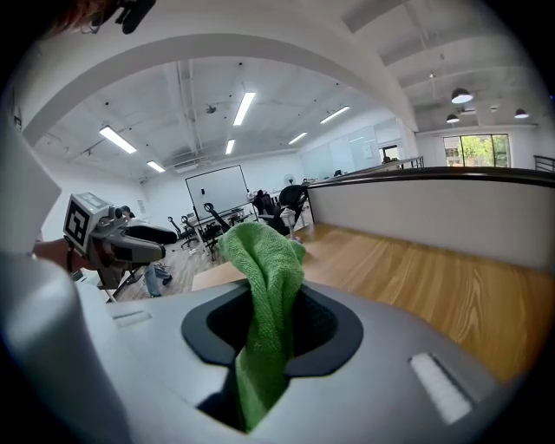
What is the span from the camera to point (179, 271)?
7.756ft

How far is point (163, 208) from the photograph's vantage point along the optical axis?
4.530 metres

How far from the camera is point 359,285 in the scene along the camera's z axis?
0.313 metres

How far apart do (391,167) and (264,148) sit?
5.510 meters

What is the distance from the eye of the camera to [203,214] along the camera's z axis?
2.522 m

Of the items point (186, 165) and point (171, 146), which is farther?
point (186, 165)

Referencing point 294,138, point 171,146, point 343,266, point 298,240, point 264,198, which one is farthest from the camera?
point 294,138

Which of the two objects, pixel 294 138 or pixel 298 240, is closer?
pixel 298 240

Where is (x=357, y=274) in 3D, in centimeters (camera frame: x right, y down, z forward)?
(25.7, 17.9, 35.5)

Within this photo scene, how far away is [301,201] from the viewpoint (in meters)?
0.992

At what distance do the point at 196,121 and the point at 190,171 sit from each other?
103.26 inches

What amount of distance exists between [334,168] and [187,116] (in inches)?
234.02

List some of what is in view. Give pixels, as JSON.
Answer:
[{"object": "green cloth", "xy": [264, 303]}]

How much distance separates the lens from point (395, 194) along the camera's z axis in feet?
1.314

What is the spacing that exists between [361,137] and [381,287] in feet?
19.564

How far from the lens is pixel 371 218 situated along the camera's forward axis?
1.732 ft

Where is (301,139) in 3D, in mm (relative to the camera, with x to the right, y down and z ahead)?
(1283, -4068, 6087)

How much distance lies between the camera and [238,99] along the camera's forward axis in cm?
278.4
